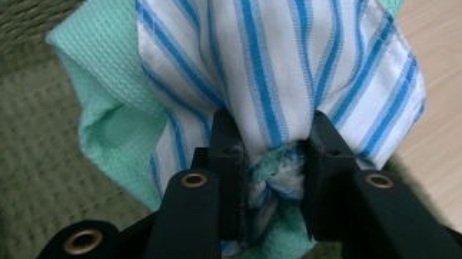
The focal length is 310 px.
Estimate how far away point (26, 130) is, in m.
0.28
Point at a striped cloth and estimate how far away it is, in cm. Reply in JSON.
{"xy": [272, 43], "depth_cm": 8.6}
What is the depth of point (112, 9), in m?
0.11
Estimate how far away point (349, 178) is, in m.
0.07
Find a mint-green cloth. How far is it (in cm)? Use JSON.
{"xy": [93, 37], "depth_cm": 10.7}
